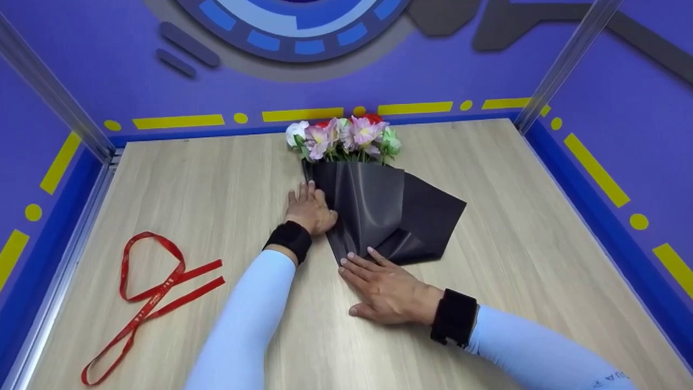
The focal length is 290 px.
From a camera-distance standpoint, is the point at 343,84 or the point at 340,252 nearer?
the point at 340,252

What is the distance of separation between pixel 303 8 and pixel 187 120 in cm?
41.3

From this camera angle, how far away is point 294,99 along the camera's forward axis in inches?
29.74

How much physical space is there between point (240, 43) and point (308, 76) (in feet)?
0.55

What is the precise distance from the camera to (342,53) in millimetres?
656

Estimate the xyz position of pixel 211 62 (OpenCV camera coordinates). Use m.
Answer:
(-0.301, -0.295, 0.631)

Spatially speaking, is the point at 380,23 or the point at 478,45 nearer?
the point at 380,23

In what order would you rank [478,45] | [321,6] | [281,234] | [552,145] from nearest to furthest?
[281,234]
[321,6]
[478,45]
[552,145]

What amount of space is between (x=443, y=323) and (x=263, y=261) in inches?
11.50

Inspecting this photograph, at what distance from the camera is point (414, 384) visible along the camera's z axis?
489 mm

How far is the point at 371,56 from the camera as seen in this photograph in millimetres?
683

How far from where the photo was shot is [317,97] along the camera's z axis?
75.7 centimetres

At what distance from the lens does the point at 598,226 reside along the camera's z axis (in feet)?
2.34

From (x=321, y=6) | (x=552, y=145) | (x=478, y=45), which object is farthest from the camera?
(x=552, y=145)

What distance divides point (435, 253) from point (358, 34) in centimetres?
50.2

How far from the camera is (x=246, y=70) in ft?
2.18

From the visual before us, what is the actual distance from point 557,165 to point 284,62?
0.78 metres

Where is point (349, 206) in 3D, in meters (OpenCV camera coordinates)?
(0.006, 0.026, 0.653)

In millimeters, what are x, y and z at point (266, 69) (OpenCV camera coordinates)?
(-189, -296, 669)

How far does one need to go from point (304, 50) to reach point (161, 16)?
0.920ft

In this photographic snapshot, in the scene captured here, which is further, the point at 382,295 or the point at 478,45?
the point at 478,45

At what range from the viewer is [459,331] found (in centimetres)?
43.6

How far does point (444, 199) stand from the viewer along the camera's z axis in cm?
70.6
